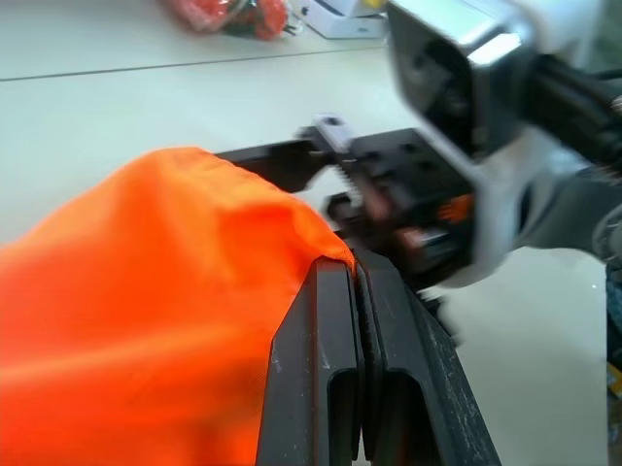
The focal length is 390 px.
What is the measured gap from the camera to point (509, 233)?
0.438ft

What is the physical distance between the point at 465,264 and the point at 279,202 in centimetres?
7.6

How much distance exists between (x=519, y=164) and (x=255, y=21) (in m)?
0.37

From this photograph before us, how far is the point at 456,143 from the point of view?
109 millimetres

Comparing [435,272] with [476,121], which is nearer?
[476,121]

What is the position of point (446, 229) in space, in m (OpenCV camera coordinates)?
(0.045, -0.001, 0.127)

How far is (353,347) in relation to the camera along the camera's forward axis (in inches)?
2.52

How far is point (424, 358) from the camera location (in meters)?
0.06

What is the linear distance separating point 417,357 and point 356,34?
1.939 feet

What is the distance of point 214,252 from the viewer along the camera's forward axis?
0.11 meters

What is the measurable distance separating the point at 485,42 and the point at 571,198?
0.338ft

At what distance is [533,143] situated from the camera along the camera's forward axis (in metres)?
0.11

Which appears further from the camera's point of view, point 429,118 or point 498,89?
point 429,118

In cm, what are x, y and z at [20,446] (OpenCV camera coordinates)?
(-8.7, 6.4, 11.2)

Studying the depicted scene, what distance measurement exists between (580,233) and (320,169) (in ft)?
0.41

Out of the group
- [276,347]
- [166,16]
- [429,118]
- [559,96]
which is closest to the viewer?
[276,347]

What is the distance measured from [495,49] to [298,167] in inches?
3.77

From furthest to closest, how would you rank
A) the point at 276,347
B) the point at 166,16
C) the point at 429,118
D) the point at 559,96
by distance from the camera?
the point at 166,16
the point at 429,118
the point at 559,96
the point at 276,347

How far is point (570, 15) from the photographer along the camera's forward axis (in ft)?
0.27

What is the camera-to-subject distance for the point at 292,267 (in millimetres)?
105

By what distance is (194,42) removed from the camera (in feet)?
1.15

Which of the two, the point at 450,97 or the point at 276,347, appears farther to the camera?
the point at 450,97

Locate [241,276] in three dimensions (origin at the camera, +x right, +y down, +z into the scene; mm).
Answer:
(-20, 12, 110)
